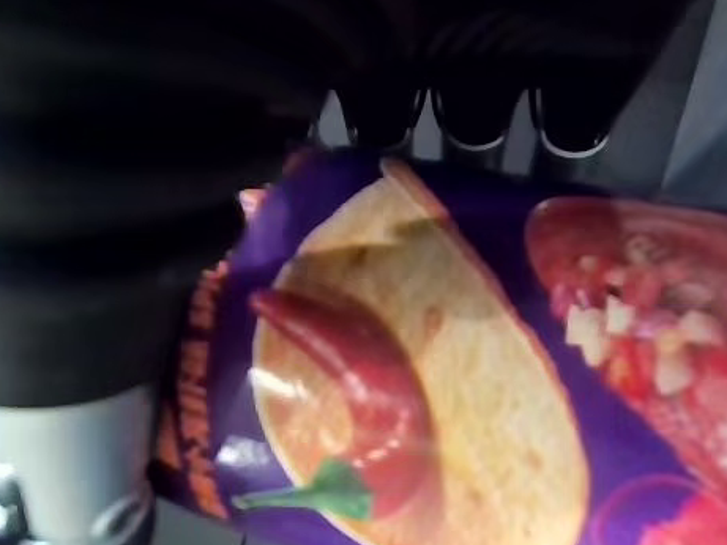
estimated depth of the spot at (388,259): 7.0 centimeters
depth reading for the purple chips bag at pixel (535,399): 6.1 centimeters
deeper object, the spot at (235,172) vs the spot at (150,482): the spot at (150,482)
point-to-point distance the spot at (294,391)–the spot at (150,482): 3.4 centimeters
